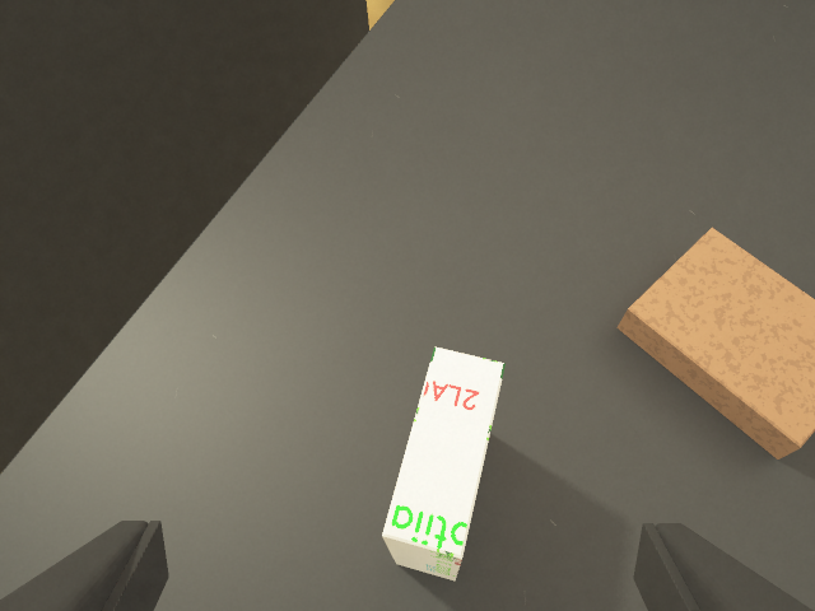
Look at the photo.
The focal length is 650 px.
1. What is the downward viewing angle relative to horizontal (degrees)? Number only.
63
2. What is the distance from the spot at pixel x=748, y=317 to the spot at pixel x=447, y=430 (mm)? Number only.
166
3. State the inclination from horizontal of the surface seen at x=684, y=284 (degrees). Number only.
0
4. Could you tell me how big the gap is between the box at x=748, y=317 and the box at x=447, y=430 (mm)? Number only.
83
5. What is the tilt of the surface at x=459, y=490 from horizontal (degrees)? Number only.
0
